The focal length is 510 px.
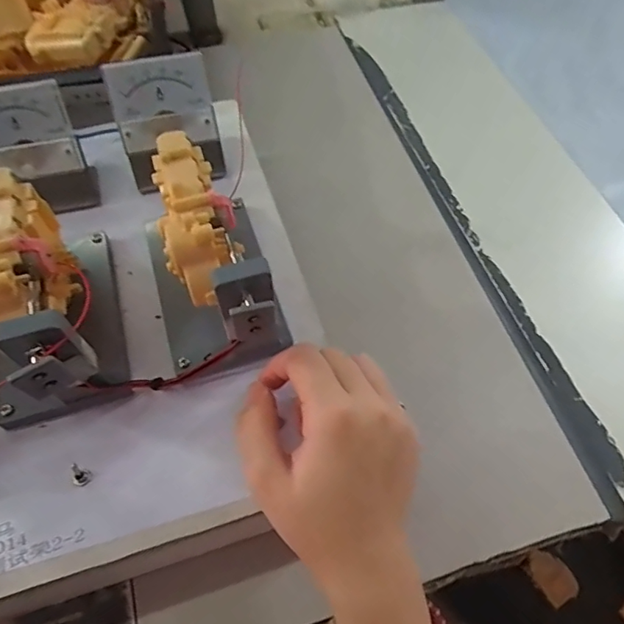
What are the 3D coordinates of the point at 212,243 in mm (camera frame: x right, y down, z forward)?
(-49, -34, 252)

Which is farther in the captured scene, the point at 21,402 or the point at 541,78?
the point at 541,78

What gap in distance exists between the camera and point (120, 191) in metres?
0.36

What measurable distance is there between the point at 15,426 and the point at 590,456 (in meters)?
0.35

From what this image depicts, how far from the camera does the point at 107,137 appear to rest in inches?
15.01

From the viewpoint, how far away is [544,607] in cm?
94.3

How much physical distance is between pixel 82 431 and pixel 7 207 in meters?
0.12

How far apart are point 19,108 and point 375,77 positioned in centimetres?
36.1

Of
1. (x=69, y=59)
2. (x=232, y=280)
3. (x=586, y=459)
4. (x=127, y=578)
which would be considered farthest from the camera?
(x=69, y=59)

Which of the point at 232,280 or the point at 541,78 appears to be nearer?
the point at 232,280

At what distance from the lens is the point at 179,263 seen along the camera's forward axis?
0.25 meters

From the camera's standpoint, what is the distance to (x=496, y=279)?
41.7cm

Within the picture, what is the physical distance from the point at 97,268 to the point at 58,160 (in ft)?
0.24

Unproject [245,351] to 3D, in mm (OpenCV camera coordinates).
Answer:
(-39, 23, 294)

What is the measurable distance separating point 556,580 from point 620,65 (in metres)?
0.88

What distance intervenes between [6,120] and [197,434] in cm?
23.5

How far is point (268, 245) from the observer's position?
0.34 metres

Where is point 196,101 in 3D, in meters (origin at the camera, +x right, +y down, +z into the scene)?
(-0.078, -0.143, 0.343)

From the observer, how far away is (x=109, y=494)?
264 millimetres

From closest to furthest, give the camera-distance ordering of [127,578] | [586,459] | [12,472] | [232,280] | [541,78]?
[232,280] → [12,472] → [127,578] → [586,459] → [541,78]

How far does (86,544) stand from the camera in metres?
0.25

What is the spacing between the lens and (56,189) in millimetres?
338

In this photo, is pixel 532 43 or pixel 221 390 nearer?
pixel 221 390
